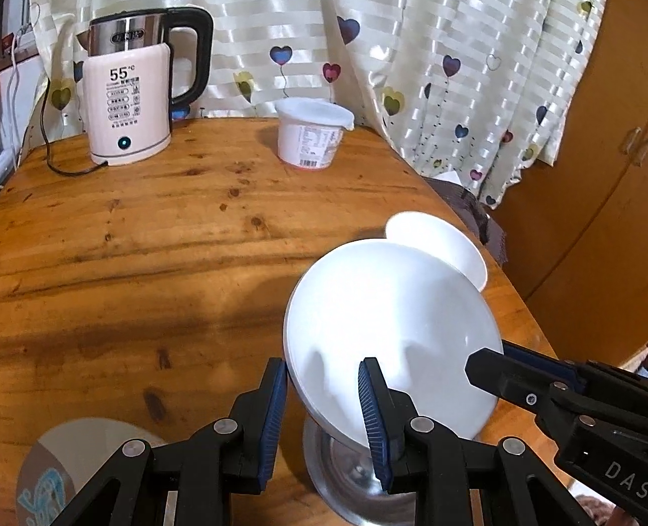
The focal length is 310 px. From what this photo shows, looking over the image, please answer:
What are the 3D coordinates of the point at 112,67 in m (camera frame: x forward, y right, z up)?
(0.273, -0.276, 0.268)

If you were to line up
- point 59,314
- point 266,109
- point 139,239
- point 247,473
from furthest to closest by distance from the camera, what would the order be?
point 266,109 > point 139,239 > point 59,314 > point 247,473

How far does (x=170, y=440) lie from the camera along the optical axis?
16.8 centimetres

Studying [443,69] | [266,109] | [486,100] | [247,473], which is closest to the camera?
[247,473]

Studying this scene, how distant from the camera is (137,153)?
382mm

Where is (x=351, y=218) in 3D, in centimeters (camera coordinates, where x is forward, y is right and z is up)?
(38.9, 3.4, 5.6)

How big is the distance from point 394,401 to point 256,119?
0.611 m

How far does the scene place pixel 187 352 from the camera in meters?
0.218

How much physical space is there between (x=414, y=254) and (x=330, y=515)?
180mm

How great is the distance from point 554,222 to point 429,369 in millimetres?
962

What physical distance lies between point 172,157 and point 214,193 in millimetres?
126

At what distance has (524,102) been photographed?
0.679 m

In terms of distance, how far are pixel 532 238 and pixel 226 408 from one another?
1056 mm

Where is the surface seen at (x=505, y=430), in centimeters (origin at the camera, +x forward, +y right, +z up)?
(22.4, 17.5, -15.5)

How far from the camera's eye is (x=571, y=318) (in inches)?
29.95

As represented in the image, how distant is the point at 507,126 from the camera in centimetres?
76.1

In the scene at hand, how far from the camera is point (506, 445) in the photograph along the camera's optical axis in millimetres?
61

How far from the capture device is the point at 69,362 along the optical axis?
0.179 meters

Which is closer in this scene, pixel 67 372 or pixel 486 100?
pixel 67 372

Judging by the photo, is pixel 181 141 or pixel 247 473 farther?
pixel 181 141

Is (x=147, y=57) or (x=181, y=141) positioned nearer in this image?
(x=147, y=57)

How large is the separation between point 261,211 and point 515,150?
844mm

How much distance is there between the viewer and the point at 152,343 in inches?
8.46
